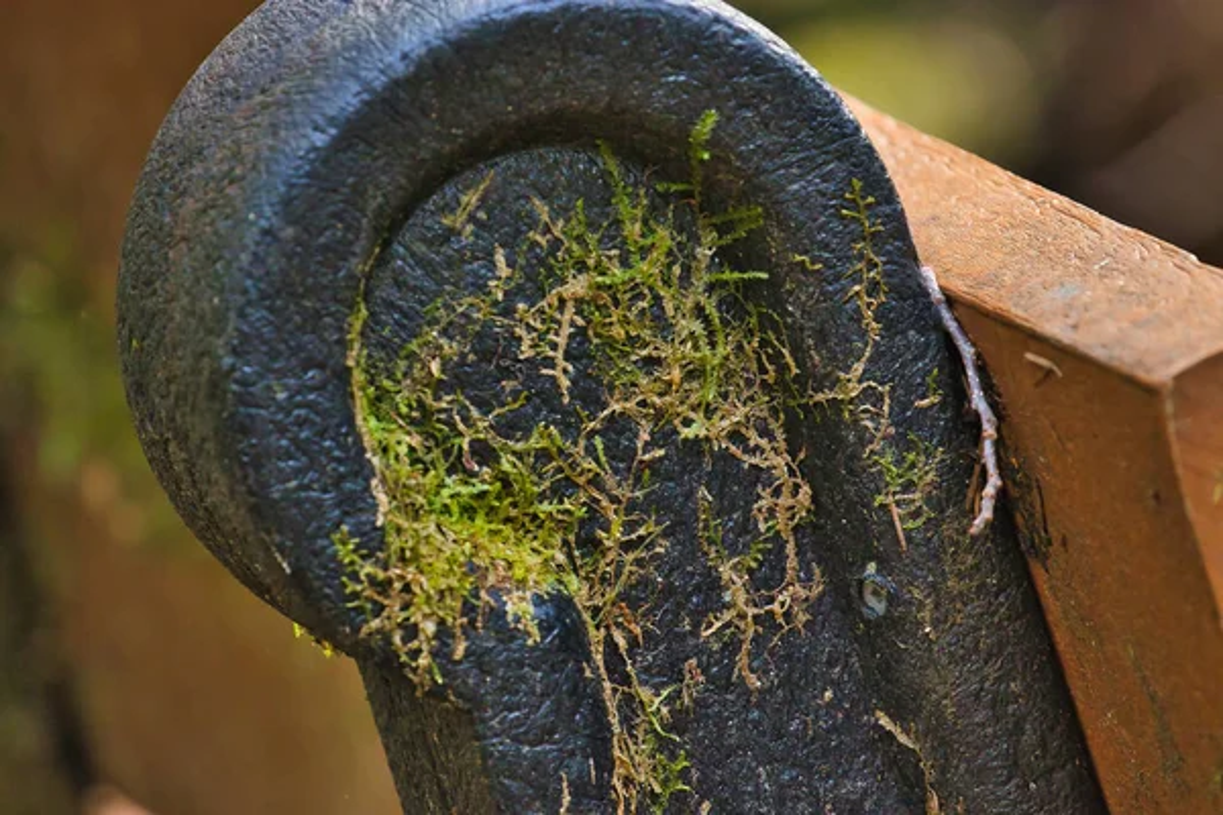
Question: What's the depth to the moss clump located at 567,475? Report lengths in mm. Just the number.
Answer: 174

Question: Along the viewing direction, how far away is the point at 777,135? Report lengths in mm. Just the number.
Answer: 170

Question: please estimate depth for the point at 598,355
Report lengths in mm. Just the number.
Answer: 173

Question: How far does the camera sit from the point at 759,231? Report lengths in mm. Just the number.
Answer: 174

